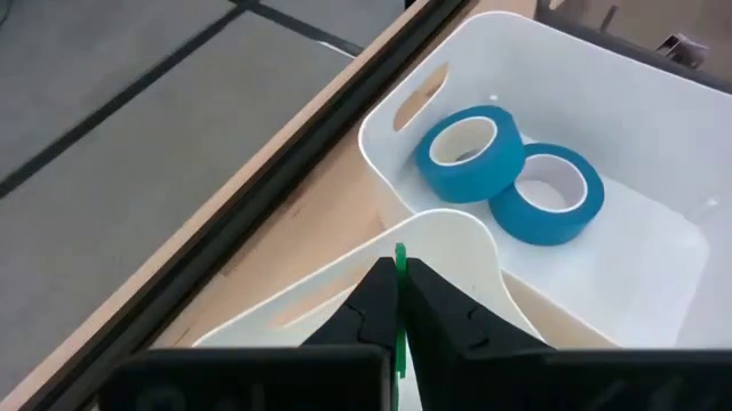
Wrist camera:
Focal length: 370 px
Any idea how wide the blue tape roll located at (469,154) is (centimetres)? -> The estimated width of the blue tape roll located at (469,154) is 5.9 centimeters.
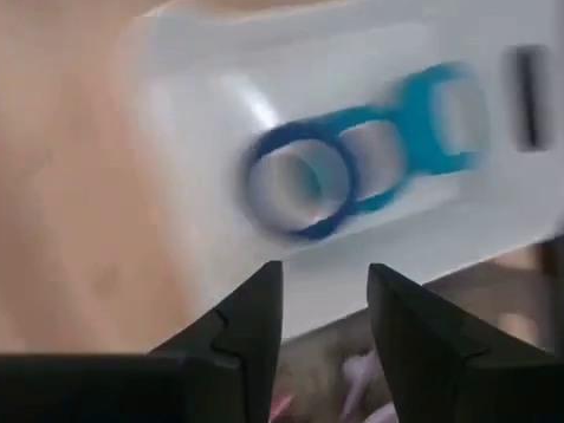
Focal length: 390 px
Any idea how wide the tape roll located at (283,144) is (centimetres)? -> The estimated width of the tape roll located at (283,144) is 5.9 centimeters.
